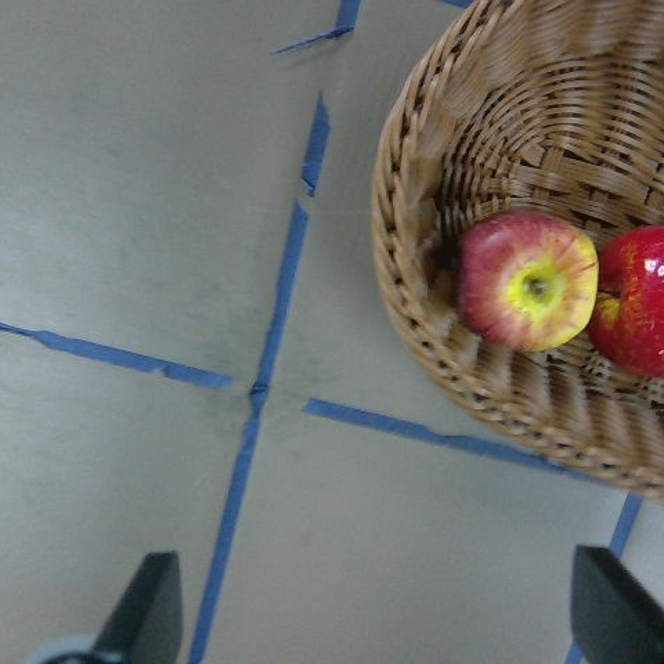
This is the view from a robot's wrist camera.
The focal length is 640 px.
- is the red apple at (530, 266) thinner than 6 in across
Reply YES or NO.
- YES
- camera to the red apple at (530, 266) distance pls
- 0.287 m, roughly.
